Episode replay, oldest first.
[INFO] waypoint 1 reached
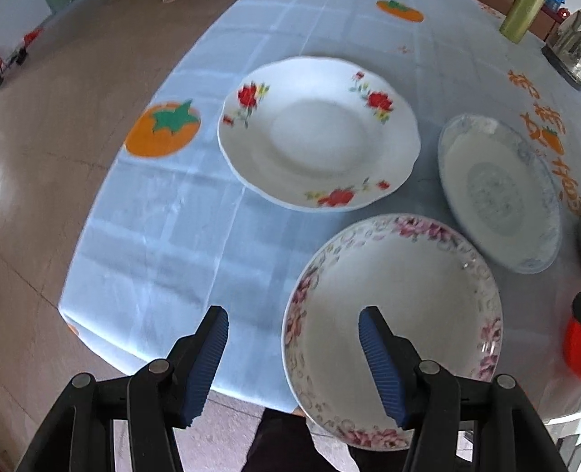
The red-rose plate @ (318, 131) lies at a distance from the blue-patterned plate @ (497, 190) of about 19.9 centimetres.
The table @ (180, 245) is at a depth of 22.1 centimetres.
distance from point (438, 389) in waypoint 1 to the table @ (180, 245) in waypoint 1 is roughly 21.1 centimetres
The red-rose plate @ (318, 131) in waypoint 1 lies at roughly 25.2 centimetres from the camera.
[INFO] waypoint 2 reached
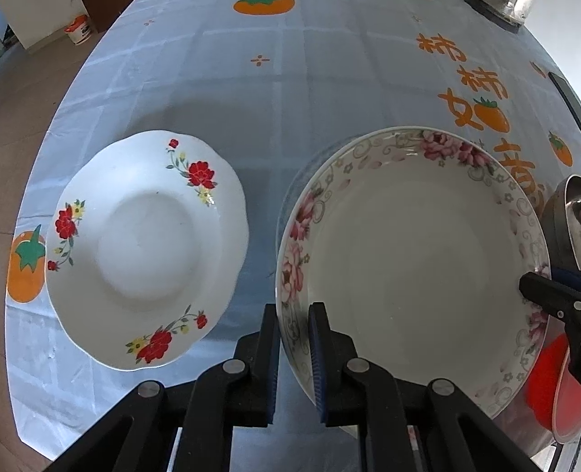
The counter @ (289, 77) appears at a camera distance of 24.9 centimetres.
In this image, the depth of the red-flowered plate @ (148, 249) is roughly 19.5 centimetres.
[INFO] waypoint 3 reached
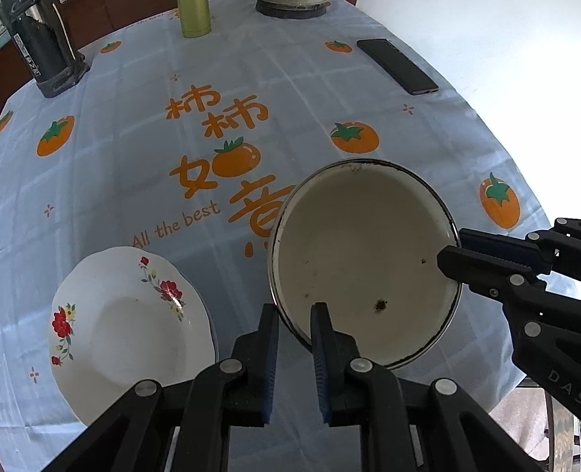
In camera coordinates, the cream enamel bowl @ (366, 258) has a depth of 16.7 centimetres.
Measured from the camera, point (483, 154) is 33.9 centimetres away.
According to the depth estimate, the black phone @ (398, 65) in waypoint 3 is 39.3 centimetres from the camera.
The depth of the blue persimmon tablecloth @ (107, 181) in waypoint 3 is 29.2 centimetres.
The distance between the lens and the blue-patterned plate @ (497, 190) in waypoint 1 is 23.2 centimetres.
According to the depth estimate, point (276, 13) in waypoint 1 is 33.5 centimetres from the camera.
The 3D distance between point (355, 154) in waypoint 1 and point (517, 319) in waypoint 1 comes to 23.1 centimetres.
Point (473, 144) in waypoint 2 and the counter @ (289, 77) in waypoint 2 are 19.1 centimetres apart.
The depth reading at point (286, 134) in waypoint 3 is 32.4 centimetres.
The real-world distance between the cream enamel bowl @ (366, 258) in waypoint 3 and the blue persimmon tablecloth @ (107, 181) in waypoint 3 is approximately 31.5 centimetres.
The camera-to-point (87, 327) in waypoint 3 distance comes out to 20.7 centimetres.
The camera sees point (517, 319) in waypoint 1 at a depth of 19.7 centimetres.
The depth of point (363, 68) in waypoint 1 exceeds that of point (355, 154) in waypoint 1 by 4.3 centimetres.
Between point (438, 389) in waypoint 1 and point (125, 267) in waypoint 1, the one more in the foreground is point (438, 389) in waypoint 1.
